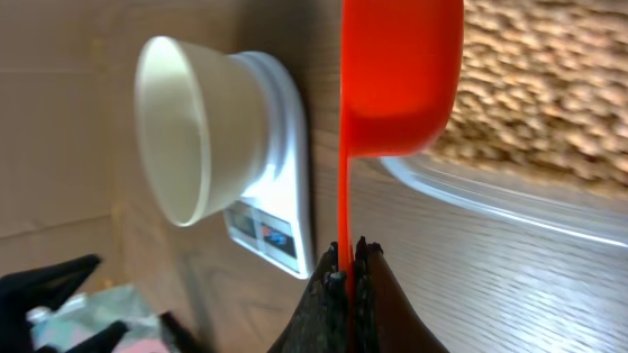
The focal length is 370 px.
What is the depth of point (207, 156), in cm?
26.7
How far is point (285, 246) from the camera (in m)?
0.360
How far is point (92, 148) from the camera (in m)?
0.942
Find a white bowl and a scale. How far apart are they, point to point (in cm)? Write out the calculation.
White bowl: pixel (201, 106), depth ≈ 26.2 cm
Scale: pixel (269, 216), depth ≈ 37.1 cm
Difference in the image plane ≈ 10.3 cm
Depth difference = 37.1 - 26.2 = 10.9 cm
Straight-line distance = √(difference in the image plane² + depth difference²) = √(10.3² + 10.9²) = 15.0 cm
